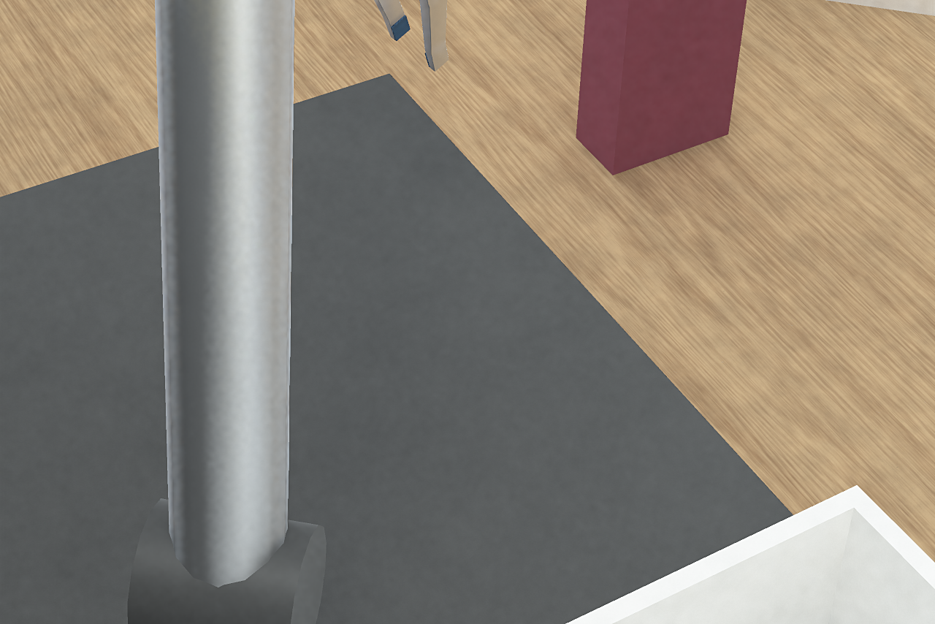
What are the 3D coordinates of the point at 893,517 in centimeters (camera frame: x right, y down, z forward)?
(50.8, 24.5, 255.3)

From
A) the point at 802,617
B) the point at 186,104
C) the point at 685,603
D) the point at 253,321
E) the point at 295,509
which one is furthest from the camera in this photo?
the point at 295,509

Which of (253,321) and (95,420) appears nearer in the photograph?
(253,321)

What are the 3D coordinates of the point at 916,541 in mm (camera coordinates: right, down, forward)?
(529, 270, 2527)

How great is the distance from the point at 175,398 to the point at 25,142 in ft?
6.827

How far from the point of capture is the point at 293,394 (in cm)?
147.4

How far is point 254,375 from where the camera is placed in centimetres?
101.9

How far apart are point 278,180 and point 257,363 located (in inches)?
3.80

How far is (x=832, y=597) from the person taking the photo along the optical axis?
1.160 m

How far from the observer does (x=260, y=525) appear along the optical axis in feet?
3.521

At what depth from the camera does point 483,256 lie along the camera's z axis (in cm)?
158.6

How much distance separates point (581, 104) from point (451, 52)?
0.947ft

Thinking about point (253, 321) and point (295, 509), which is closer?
point (253, 321)

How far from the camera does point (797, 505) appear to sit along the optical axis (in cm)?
256.4

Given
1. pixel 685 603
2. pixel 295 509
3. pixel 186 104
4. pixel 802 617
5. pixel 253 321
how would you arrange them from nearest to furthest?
pixel 186 104, pixel 253 321, pixel 685 603, pixel 802 617, pixel 295 509

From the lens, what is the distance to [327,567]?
53.56 inches

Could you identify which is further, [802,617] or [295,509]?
[295,509]

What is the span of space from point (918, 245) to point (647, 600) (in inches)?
76.72

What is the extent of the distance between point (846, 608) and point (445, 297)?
48.6cm

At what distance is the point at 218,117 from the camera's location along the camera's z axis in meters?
0.937

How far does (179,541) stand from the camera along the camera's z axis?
108.5 centimetres

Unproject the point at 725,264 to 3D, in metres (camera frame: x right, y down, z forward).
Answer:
(0.348, -0.064, 2.885)

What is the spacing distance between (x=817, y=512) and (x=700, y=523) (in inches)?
11.46
